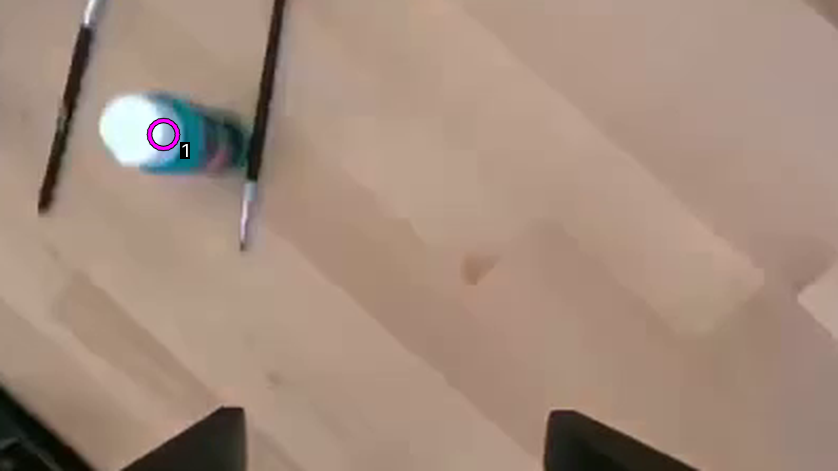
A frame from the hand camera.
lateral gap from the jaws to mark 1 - left by 3.1 inches
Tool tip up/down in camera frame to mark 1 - up
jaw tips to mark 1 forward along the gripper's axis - 7.0 inches
